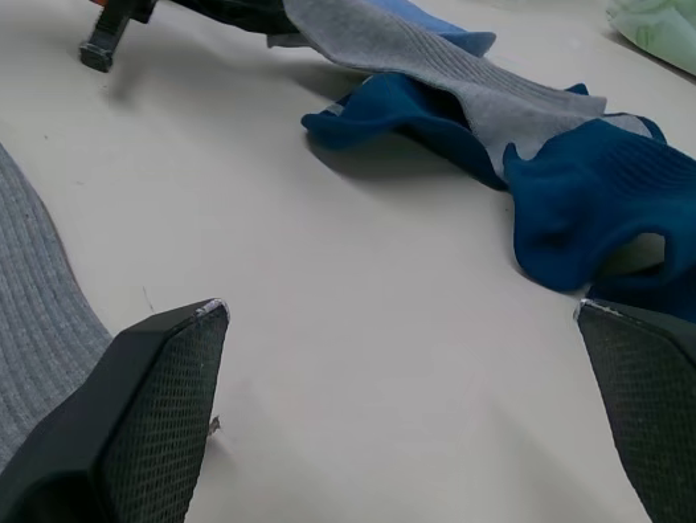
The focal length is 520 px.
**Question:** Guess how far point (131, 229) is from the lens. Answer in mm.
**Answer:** 182

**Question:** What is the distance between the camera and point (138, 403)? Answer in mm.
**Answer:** 65

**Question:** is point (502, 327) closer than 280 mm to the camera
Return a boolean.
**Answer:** true

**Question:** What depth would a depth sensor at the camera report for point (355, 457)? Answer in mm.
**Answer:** 140

